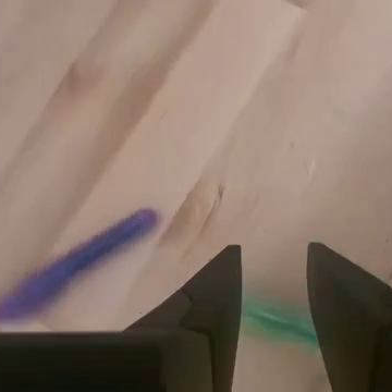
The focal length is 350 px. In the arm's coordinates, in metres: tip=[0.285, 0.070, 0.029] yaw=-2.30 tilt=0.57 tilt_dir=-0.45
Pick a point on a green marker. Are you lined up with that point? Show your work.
Green marker: at (279, 321)
Where the gripper would land: (285, 260)
Gap right in the image ≈ -0.004 m
Gap up in the image ≈ -0.026 m
Image right, in the arm's axes = (cos(yaw), sin(yaw)) = (cos(-2.30), sin(-2.30)) = (-0.666, -0.746)
Image up, in the arm's axes = (-sin(yaw), cos(yaw)) = (0.746, -0.666)
Move = gap right × image right + gap up × image up = -0.004 × (-0.666, -0.746) + (-0.026) × (0.746, -0.666) = (-0.017, 0.020) m
Target = tip + move = (0.285, 0.070) + (-0.017, 0.020) = (0.268, 0.090) m
Distance to move = √((-0.017)² + 0.020²) = 0.026 m
Lined up (within 0.02 m)? 0.026 ≥ 0.02, so no
